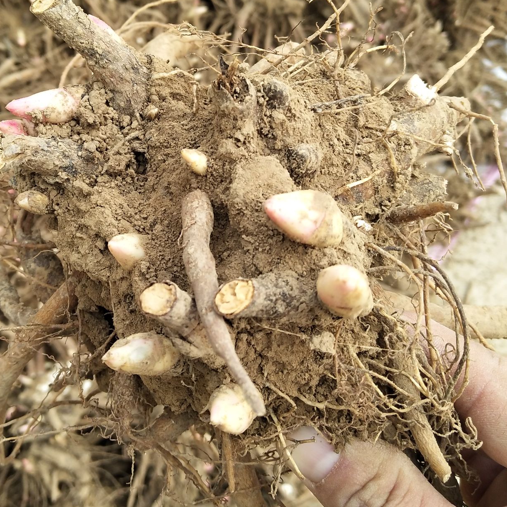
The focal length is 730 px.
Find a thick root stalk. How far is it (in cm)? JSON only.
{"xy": [209, 289], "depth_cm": 17.2}
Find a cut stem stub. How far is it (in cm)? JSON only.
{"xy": [98, 50], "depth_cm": 20.1}
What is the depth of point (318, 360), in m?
0.198
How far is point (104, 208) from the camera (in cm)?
20.0
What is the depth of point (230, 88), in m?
0.187
